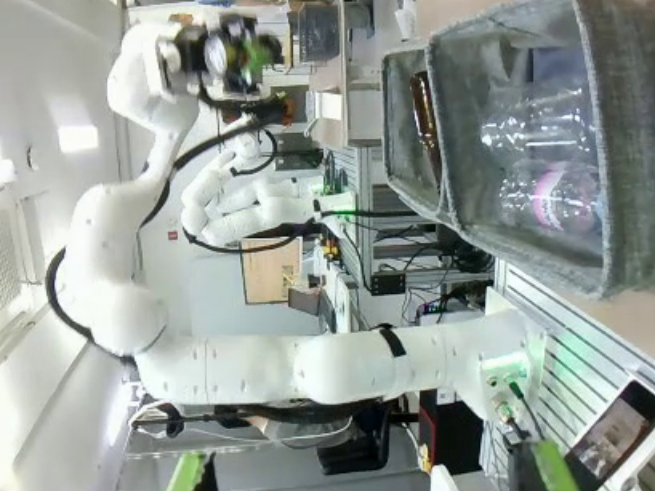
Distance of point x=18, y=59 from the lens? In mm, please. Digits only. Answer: 3082
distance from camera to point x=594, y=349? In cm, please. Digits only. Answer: 72
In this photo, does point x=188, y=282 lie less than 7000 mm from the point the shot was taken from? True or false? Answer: true
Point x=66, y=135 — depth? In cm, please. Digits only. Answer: 394
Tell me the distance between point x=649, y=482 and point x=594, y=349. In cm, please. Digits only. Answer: 20
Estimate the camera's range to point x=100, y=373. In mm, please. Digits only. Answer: 4301
